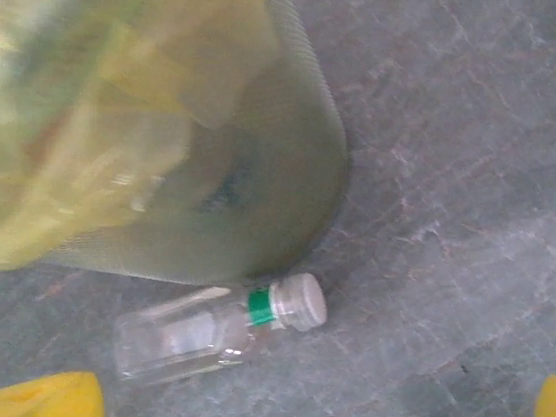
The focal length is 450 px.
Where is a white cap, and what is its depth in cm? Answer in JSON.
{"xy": [297, 296], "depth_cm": 31.5}
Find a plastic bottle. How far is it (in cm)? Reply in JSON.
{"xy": [208, 330], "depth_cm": 32.6}
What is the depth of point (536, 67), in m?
0.352
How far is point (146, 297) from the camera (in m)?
0.412
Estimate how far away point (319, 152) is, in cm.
30.2
